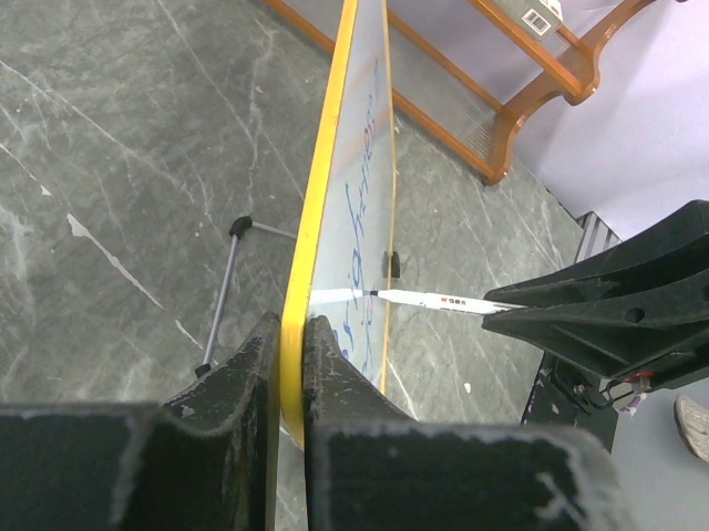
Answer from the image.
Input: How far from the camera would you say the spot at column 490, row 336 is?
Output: 54.5cm.
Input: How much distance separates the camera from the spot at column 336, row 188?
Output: 17.6cm.
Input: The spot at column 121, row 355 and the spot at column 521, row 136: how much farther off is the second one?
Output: 49.1cm.
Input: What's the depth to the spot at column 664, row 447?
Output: 63.8cm.
